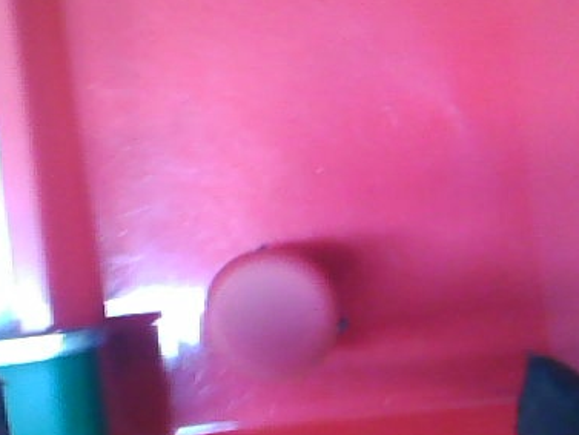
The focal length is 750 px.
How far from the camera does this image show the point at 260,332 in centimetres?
20.5

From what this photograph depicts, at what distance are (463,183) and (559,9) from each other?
0.239 ft

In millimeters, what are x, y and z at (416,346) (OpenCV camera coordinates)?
(47, 47, 280)

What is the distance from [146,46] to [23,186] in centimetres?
7.2

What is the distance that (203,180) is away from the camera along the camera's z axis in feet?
0.928

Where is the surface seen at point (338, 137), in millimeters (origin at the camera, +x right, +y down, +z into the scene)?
(18, -30, 284)

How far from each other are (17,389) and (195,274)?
85mm

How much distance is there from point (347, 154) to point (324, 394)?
0.089 m

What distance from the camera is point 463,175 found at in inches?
11.13

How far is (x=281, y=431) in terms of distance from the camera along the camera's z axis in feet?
0.915

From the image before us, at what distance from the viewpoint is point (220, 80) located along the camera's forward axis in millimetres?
284

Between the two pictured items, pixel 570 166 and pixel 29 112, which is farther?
pixel 570 166

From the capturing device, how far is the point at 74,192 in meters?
0.272

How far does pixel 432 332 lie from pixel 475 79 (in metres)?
0.095

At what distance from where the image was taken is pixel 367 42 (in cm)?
28.5

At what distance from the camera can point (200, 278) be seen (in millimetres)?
281

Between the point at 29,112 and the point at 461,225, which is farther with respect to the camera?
the point at 461,225

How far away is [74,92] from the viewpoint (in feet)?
0.920

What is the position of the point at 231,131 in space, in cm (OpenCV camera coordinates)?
(-2.2, -3.2, 28.4)
